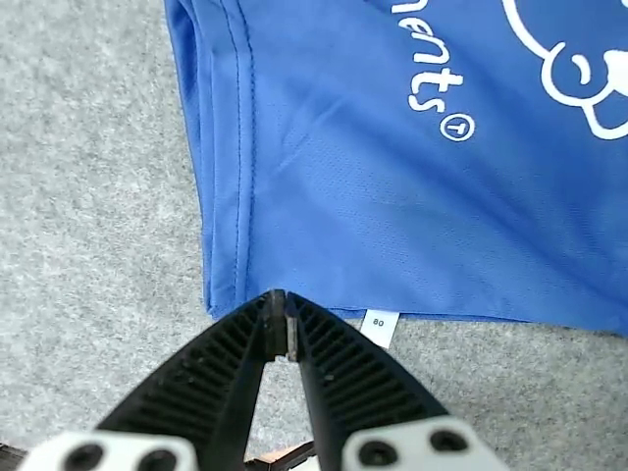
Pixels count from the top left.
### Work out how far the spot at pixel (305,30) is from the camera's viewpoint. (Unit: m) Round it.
About 0.17 meters

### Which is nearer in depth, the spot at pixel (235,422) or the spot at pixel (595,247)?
The spot at pixel (235,422)

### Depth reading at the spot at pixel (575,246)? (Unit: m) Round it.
About 0.19 meters

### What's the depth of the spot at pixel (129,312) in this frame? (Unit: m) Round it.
About 0.22 meters

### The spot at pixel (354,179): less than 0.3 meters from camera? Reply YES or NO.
YES

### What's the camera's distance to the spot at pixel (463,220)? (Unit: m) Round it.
About 0.19 meters

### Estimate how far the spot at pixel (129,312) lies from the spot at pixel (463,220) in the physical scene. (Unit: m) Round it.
About 0.16 meters

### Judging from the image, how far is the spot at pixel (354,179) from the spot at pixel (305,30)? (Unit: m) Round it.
About 0.06 meters

